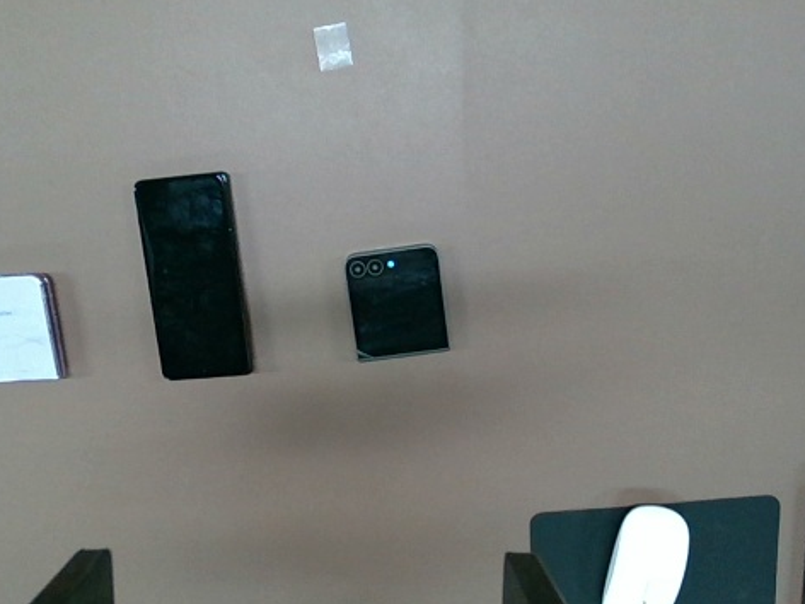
end effector aim correction toward the long slim black phone located at (185, 212)	12 centimetres to the left, 11 centimetres up
forward end effector travel left to the small squarish black phone located at (393, 284)	34 centimetres
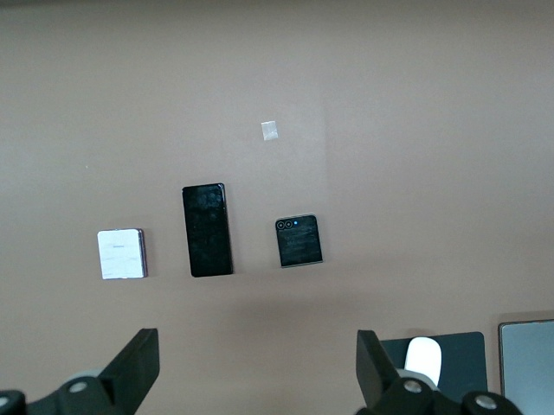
end effector aim correction toward the long slim black phone located at (204, 205)	12 centimetres to the left, 4 centimetres up
forward end effector travel left to the small squarish black phone located at (297, 231)	41 centimetres
